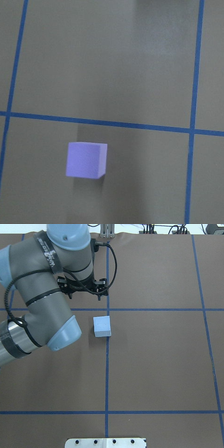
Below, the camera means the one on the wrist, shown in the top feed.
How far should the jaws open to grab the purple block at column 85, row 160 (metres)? Side to side, the width of the purple block at column 85, row 160 is about 0.078 m.
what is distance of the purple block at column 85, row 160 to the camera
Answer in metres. The picture puts the purple block at column 85, row 160 at a depth of 0.401 m.
